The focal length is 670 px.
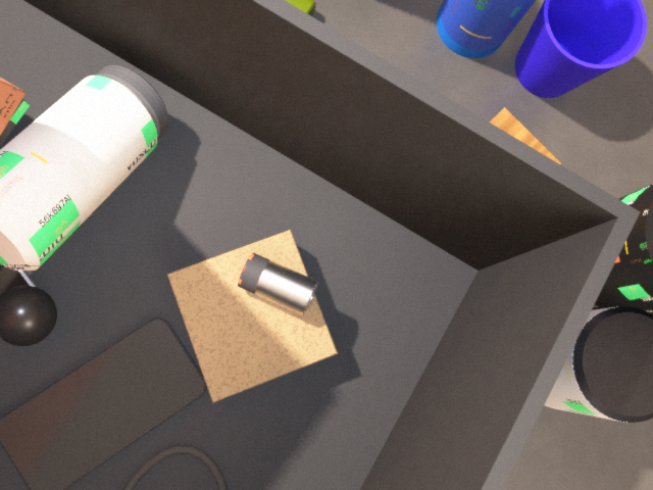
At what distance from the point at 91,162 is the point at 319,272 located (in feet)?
0.620

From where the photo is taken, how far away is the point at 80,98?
45.7cm

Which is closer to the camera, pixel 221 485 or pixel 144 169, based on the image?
pixel 221 485

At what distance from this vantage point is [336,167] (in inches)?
19.63

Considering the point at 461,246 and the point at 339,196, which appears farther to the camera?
the point at 339,196

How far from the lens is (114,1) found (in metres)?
0.433

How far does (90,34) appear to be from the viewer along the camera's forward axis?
1.730ft

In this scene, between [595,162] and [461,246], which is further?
[595,162]

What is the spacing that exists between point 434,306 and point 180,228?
209mm

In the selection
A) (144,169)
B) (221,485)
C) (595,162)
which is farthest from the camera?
(595,162)

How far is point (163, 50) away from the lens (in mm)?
468

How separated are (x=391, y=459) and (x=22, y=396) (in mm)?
272

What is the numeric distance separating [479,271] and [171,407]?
0.260 meters

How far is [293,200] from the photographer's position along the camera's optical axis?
0.537 m

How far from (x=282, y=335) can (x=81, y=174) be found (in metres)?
0.173

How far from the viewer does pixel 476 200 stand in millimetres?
408

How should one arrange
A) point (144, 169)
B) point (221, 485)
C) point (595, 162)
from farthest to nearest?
point (595, 162) > point (144, 169) > point (221, 485)

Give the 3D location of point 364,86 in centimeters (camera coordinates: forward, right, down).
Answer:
(34.8, 2.0, -8.2)

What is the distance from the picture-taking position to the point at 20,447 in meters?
0.481

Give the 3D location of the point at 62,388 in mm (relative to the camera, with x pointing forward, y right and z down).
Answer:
(490, -192, 104)

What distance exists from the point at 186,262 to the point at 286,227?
0.083 metres

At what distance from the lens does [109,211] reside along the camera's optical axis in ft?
1.712

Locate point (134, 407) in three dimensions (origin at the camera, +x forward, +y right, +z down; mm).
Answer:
(493, -141, 119)
